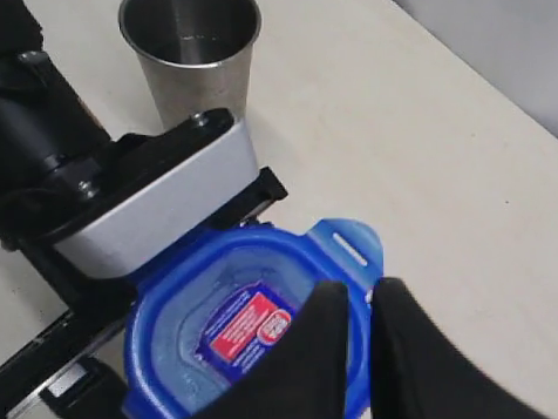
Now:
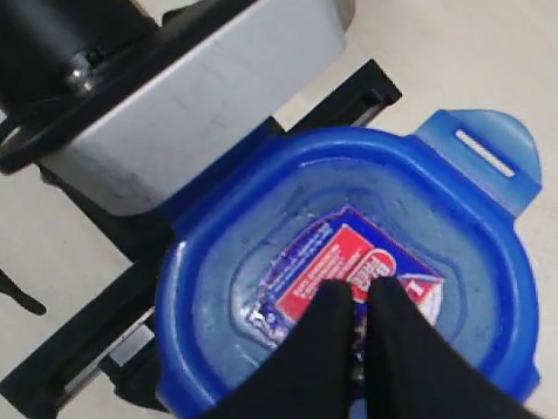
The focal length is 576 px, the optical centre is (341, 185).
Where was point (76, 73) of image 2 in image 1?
[83, 184]
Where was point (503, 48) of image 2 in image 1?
[350, 183]
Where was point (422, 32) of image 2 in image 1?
[293, 162]
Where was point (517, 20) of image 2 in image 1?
[361, 164]
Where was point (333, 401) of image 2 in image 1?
on the gripper
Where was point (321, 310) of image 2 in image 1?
on the gripper
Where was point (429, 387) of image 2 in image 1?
on the gripper
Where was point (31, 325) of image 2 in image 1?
out of view
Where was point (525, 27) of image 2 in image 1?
[366, 170]
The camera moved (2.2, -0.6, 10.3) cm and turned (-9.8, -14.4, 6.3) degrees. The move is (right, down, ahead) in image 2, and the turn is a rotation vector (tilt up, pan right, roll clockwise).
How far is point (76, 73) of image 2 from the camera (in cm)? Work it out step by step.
Same point in image 1: (83, 184)
Lens distortion: small
Without the rotation = (83, 184) rotated by (9.8, 14.4, -6.3) degrees = (237, 107)
Parallax in x = 237 - 76 = 161 px
Pixels from centre = 237 - 341 = -104 px
Depth = (focal length * move right - pixels from centre * move ahead) / parallax = (576 * 2.2 - (-104) * 10.3) / 161 = (1267.2 - (-1071.2)) / 161 = 2338.4 / 161 = 14.5 cm
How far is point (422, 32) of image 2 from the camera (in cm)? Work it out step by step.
Same point in image 1: (293, 162)
Lens distortion: small
Without the rotation = (293, 162) rotated by (9.8, 14.4, -6.3) degrees = (431, 58)
Parallax in y = 58 - 32 = 26 px
Pixels from centre = 58 - 185 = -127 px
Depth = (focal length * move down - pixels from centre * move ahead) / parallax = (576 * (-0.6) - (-127) * 10.3) / 26 = (-345.6 - (-1308.1)) / 26 = 962.5 / 26 = 37.0 cm
